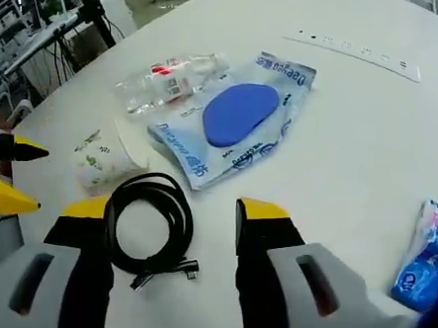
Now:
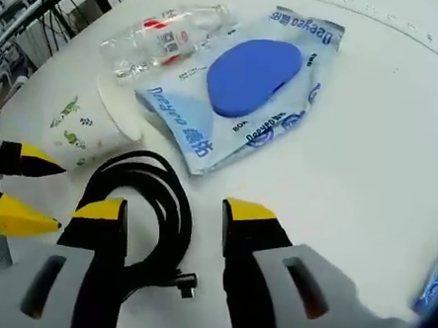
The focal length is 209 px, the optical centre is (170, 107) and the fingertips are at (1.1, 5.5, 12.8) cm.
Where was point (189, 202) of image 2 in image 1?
[191, 210]
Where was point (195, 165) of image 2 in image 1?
[195, 183]
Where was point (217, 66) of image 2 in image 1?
[211, 107]
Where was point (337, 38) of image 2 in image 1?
[310, 79]
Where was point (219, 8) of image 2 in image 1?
[213, 56]
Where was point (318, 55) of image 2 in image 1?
[292, 95]
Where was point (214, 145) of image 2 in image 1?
[208, 168]
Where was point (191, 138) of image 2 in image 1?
[191, 163]
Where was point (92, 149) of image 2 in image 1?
[107, 171]
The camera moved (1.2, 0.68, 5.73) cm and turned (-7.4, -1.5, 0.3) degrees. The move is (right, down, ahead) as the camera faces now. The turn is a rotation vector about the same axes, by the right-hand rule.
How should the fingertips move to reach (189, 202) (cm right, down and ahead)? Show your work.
In image 1: (191, 210)
Lens distortion: too large to triangulate
Estimated depth ≈ 14.2 cm
Right of the camera ≈ 1.4 cm
Down from the camera ≈ 7.0 cm
From the fingertips = (right, down, depth) - fingertips = (1.4, 7.0, 14.2) - (1.1, 5.5, 12.8) = (0.3, 1.5, 1.4) cm
Would closing now pinch that exact spot? maybe
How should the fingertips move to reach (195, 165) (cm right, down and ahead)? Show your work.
In image 1: (195, 183)
Lens distortion: too large to triangulate
Estimated depth ≈ 14.0 cm
Right of the camera = (x - centre x) · depth / focal length = (195 - 170) · 14.0 / 209 = 1.7 cm
Down from the camera = (y - centre y) · depth / focal length = (165 - 107) · 14.0 / 209 = 3.9 cm
From the fingertips = (right, down, depth) - fingertips = (1.7, 3.9, 14.0) - (1.1, 5.5, 12.8) = (0.6, -1.6, 1.2) cm
Would closing now pinch that exact spot? maybe
